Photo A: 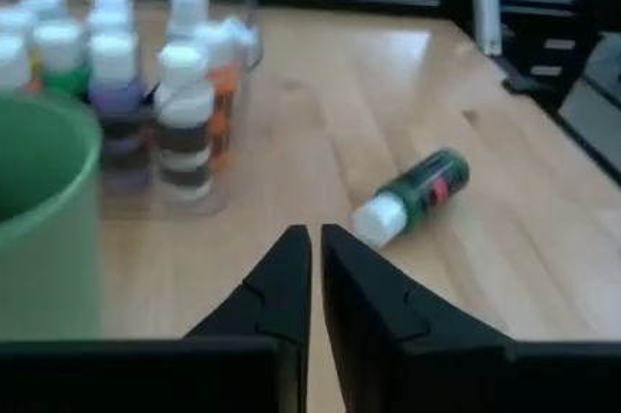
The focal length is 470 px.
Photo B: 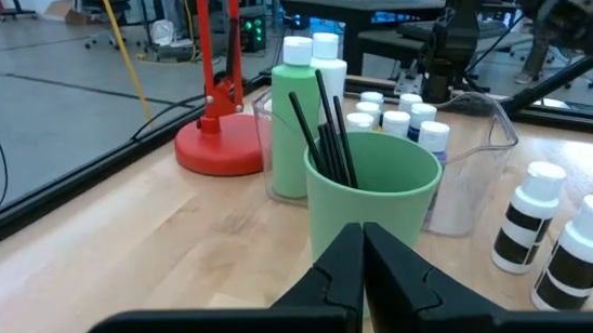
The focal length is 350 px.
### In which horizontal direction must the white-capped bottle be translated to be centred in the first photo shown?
Right.

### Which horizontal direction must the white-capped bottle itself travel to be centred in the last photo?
Left.

